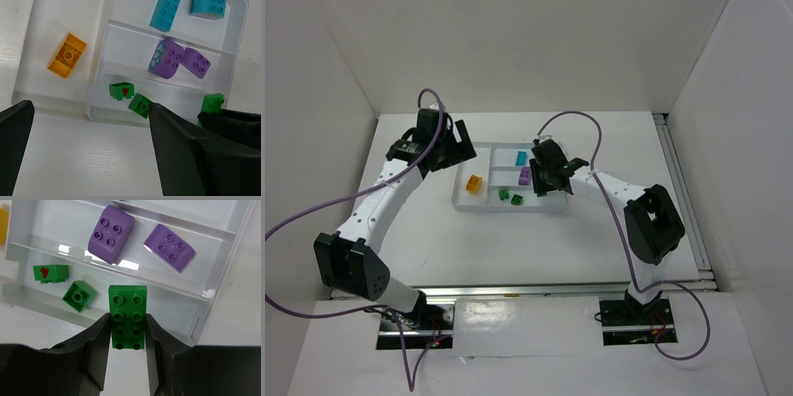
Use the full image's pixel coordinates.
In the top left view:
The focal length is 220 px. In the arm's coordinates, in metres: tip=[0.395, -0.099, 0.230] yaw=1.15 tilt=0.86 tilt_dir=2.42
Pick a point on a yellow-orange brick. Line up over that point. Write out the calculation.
Yellow-orange brick: at (67, 54)
Where the gripper would land: (51, 83)
Error right in the image ≈ 0.019 m
Error up in the image ≈ 0.044 m
Image right, in the arm's axes = (cos(yaw), sin(yaw)) = (cos(1.15), sin(1.15)) = (0.408, 0.913)
Image up, in the arm's axes = (-sin(yaw), cos(yaw)) = (-0.913, 0.408)
Move = error right × image right + error up × image up = 0.019 × (0.408, 0.913) + 0.044 × (-0.913, 0.408) = (-0.032, 0.035) m
Target = tip + move = (0.395, -0.099) + (-0.032, 0.035) = (0.363, -0.064) m
Distance to move = √((-0.032)² + 0.035²) = 0.047 m
Lined up to begin with (within 0.02 m)? 0.047 ≥ 0.02, so no
